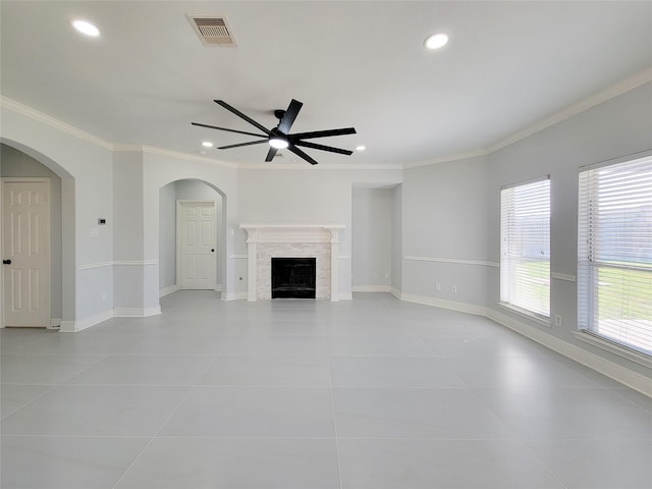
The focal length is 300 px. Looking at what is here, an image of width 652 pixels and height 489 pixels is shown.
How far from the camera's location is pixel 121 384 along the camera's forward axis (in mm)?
2711

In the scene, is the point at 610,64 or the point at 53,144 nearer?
the point at 610,64

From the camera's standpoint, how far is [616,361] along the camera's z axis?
9.43ft

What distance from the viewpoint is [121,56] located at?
2416mm

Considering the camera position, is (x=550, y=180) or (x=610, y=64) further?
(x=550, y=180)

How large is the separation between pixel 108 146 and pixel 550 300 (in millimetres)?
6801

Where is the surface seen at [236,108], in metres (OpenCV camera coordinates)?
(-1.02, -1.55, 3.41)

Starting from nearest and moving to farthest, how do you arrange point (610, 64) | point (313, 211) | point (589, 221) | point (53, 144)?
1. point (610, 64)
2. point (589, 221)
3. point (53, 144)
4. point (313, 211)

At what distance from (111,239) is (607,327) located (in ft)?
22.2

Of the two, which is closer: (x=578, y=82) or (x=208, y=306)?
(x=578, y=82)

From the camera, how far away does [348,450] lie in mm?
1888

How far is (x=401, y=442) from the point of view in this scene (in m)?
1.96

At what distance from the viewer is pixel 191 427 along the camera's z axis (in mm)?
2105

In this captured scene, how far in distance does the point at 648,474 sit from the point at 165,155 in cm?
649

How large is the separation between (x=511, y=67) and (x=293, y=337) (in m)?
3.71

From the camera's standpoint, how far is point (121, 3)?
1.88m

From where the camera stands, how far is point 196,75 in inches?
106

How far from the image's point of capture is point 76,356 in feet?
11.1

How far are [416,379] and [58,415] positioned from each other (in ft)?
9.63

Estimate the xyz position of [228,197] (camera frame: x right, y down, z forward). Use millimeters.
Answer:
(-2010, -979, 6160)

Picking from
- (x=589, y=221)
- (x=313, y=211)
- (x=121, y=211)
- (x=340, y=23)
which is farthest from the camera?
(x=313, y=211)

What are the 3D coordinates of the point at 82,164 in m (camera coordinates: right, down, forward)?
(-3.54, -1.16, 4.33)

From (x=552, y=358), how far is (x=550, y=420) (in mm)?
1493
